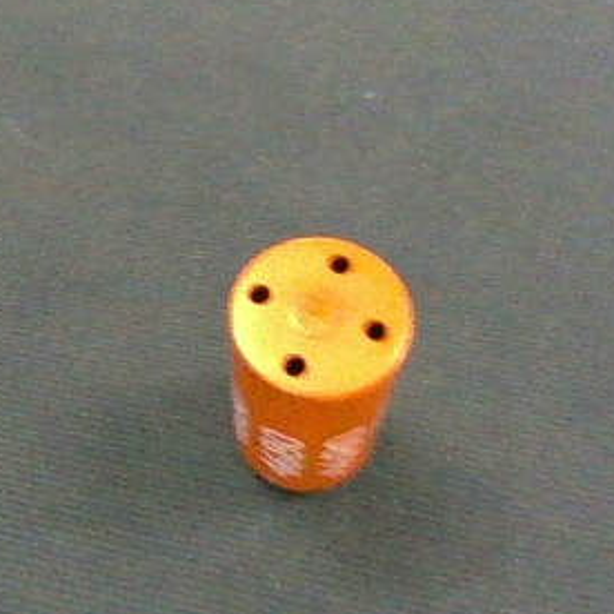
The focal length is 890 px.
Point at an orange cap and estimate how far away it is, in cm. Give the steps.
Position in the image: (319, 359)
Edges: (232, 364), (403, 364)
Size in the image = 403 - 232 = 171 px
Real size: about 4.1 cm
Depth = focal length * real size / size in the image = 890 * 4.1 / 171 = 21.3 cm
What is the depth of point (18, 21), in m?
0.395
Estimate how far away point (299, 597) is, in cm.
25.4
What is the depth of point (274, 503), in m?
0.268
